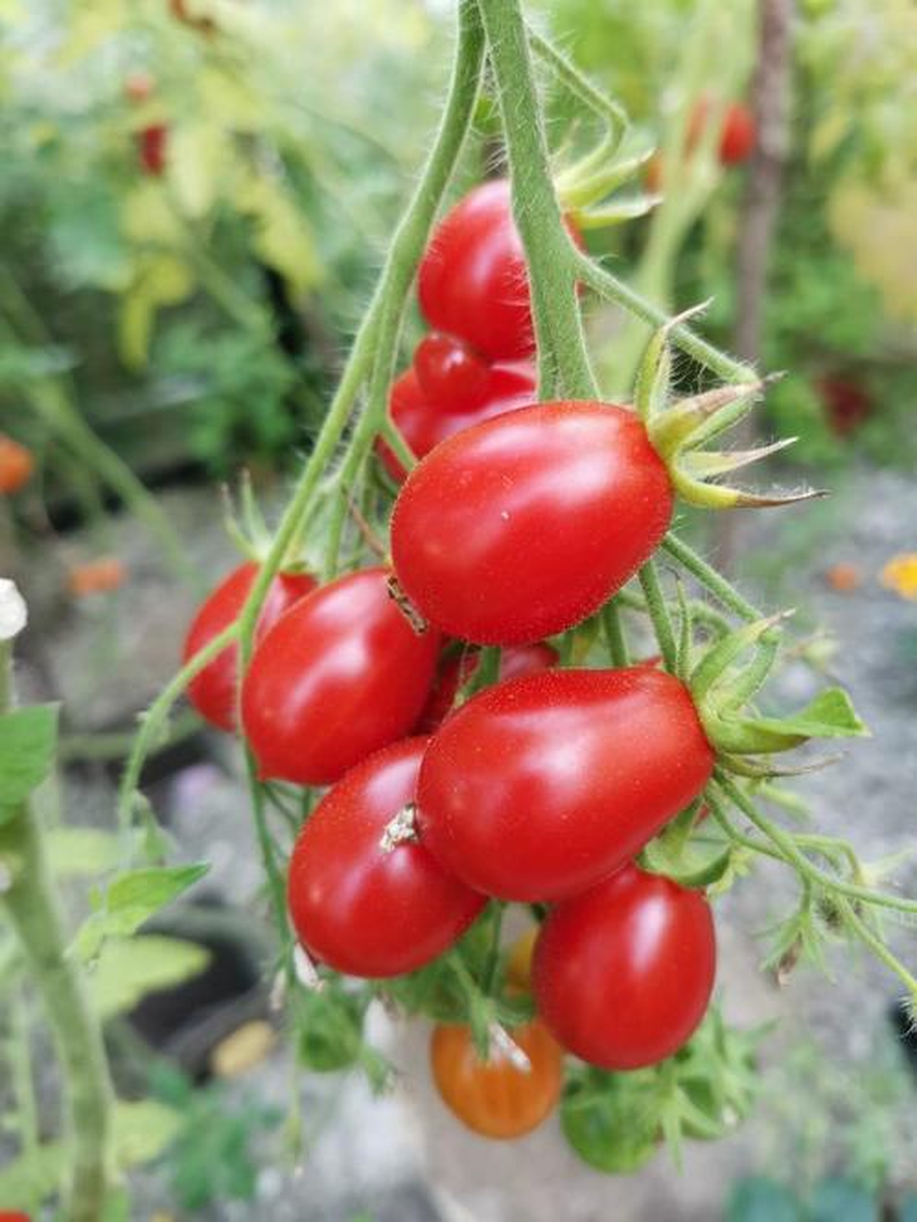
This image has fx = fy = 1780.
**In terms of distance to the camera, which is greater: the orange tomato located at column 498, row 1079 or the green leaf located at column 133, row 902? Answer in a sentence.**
Between the orange tomato located at column 498, row 1079 and the green leaf located at column 133, row 902, the object deeper in the scene is the orange tomato.

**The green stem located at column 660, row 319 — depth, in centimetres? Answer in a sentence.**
Measured from the camera, the green stem located at column 660, row 319 is 26.1cm away.

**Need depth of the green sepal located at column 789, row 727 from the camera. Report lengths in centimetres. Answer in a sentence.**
Measured from the camera, the green sepal located at column 789, row 727 is 23.8cm away.

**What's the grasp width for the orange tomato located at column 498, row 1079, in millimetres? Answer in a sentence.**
The orange tomato located at column 498, row 1079 is approximately 25mm in width.

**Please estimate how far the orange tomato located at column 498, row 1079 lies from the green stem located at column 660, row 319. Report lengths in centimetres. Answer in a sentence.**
Measured in 3D, the distance from the orange tomato located at column 498, row 1079 to the green stem located at column 660, row 319 is 15.1cm.

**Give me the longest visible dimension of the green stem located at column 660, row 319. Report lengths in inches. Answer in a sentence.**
Based on the photo, the length of the green stem located at column 660, row 319 is estimated at 1.2in.

